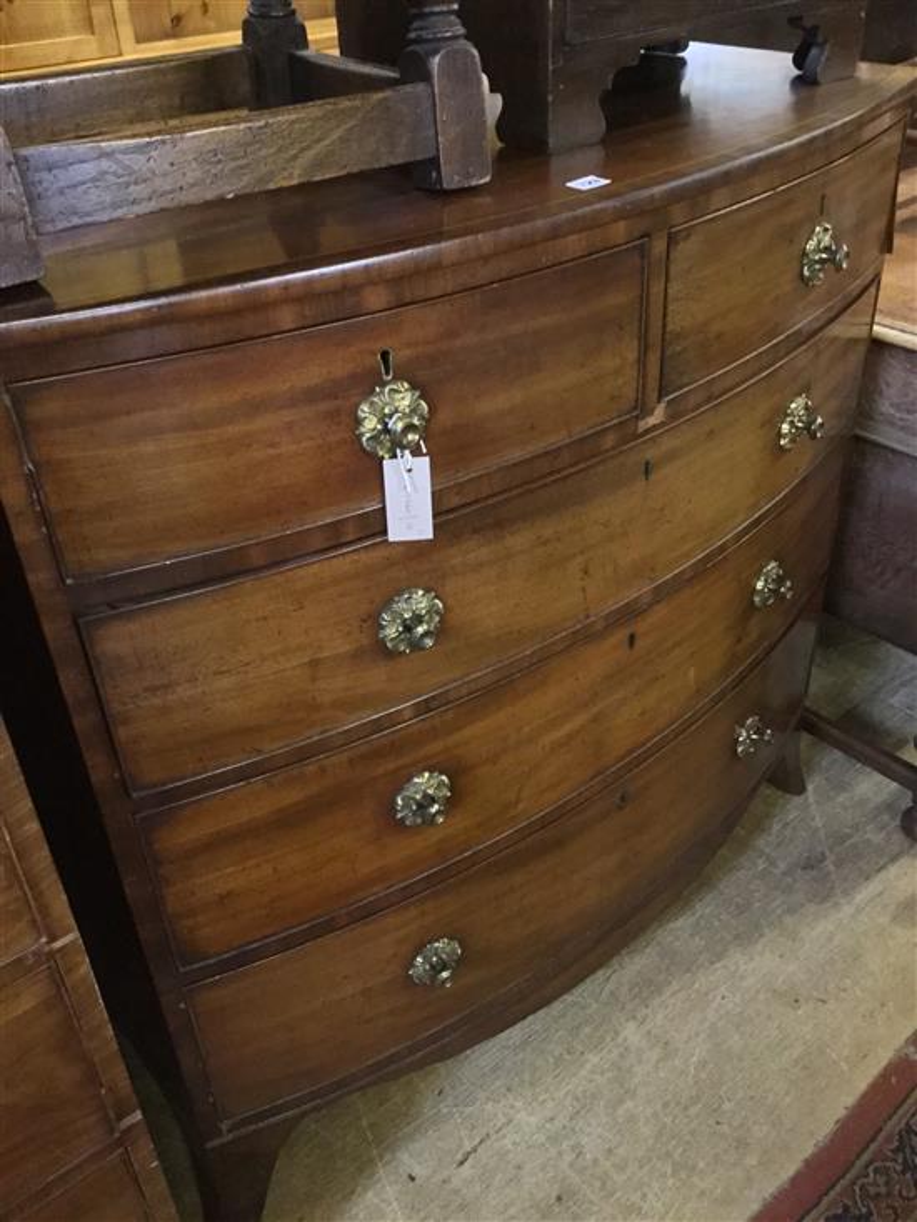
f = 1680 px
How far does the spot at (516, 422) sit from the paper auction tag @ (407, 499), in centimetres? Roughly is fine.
14

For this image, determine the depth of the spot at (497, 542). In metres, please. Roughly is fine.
1.66

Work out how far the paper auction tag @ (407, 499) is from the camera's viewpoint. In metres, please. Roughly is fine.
1.55

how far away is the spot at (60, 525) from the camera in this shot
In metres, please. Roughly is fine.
1.42

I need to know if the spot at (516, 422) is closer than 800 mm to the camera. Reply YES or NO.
NO

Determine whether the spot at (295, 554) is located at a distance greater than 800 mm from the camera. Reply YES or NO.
YES

